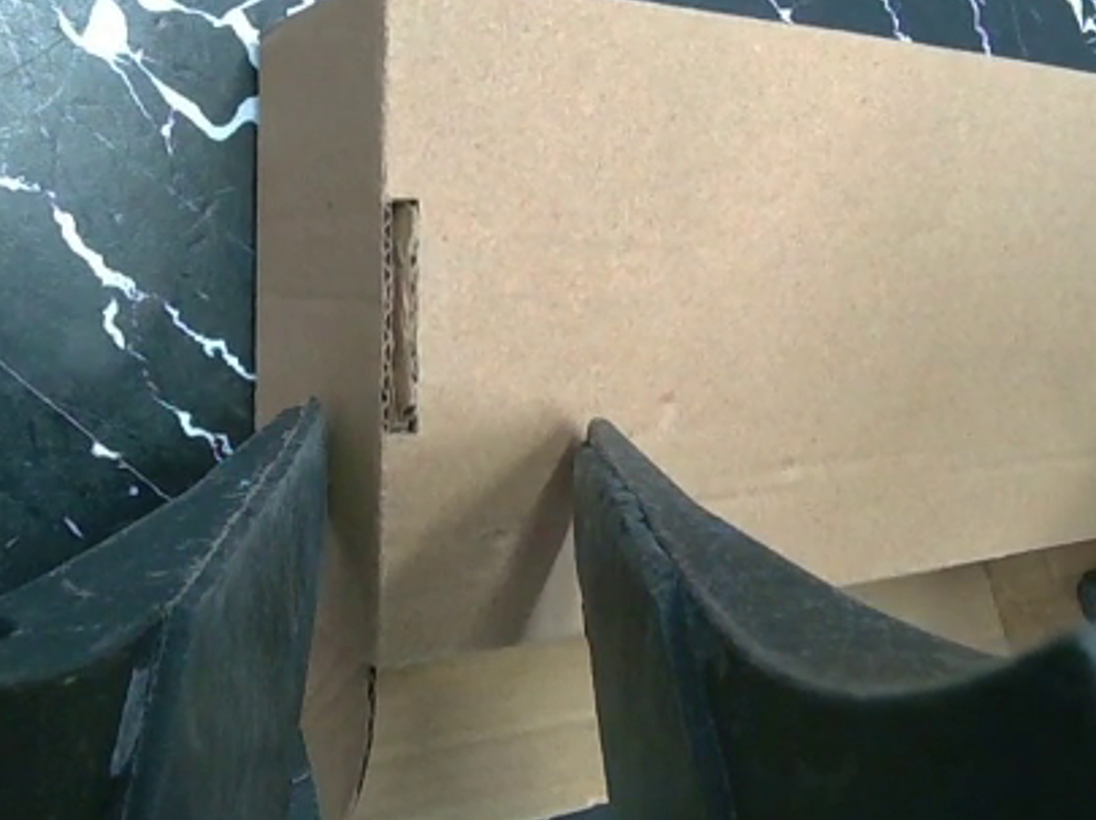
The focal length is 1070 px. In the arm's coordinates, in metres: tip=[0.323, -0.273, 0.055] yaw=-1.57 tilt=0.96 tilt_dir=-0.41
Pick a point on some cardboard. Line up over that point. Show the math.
Cardboard: pixel (851, 271)
Going straight down, the gripper lands at: (444, 441)
Offset right in the image ~ 0.068 m
Offset up in the image ~ 0.024 m
Image right, in the arm's axes = (cos(yaw), sin(yaw)) = (cos(-1.57), sin(-1.57)) = (0.001, -1.000)
Image up, in the arm's axes = (-sin(yaw), cos(yaw)) = (1.000, 0.001)
Move = offset right * image right + offset up * image up = 0.068 * (0.001, -1.000) + 0.024 * (1.000, 0.001) = (0.024, -0.068) m
New position = tip + move = (0.323, -0.273) + (0.024, -0.068) = (0.347, -0.341) m
Distance to move = sqrt(0.024**2 + (-0.068)**2) = 0.072 m
Lined up before moving (within 0.02 m)? 0.072 >= 0.02, so no
